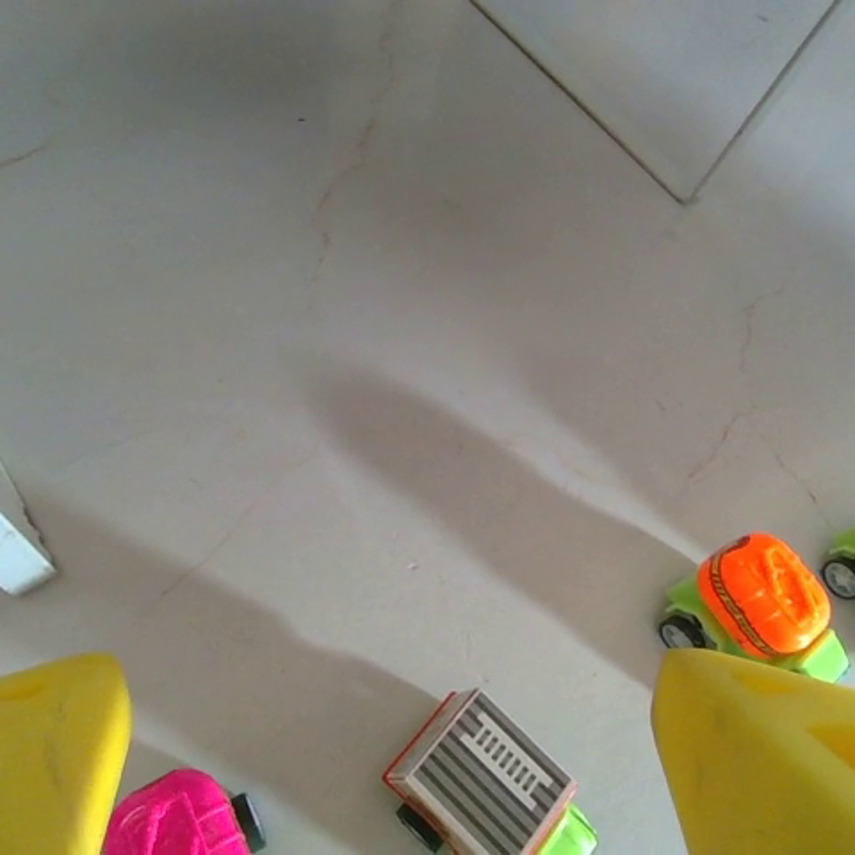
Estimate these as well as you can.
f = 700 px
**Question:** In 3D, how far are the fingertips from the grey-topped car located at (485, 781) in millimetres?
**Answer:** Approx. 69 millimeters

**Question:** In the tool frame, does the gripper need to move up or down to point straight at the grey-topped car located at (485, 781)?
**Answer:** Down

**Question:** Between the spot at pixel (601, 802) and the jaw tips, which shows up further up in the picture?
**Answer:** The jaw tips

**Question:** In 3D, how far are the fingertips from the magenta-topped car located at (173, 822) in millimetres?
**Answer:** Approx. 75 millimeters

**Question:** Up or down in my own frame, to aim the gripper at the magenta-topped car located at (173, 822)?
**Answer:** Down

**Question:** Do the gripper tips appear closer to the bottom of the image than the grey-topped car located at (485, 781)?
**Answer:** No

